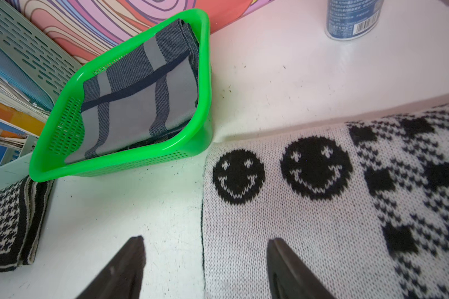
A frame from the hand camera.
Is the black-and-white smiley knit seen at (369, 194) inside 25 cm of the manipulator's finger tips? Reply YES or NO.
YES
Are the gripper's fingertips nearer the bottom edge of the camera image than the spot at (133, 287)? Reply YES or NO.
NO.
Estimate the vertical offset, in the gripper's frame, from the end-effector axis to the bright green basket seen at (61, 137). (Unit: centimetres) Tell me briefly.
It's 8.2 cm down.
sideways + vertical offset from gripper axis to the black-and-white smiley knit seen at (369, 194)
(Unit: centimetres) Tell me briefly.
It's 14.0 cm to the right and 2.4 cm down.
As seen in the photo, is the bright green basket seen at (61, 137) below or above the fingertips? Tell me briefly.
In the photo, the bright green basket seen at (61, 137) is above the fingertips.
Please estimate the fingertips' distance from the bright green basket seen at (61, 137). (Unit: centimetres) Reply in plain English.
Straight-line range from the fingertips to the bright green basket seen at (61, 137): 44.5 cm.
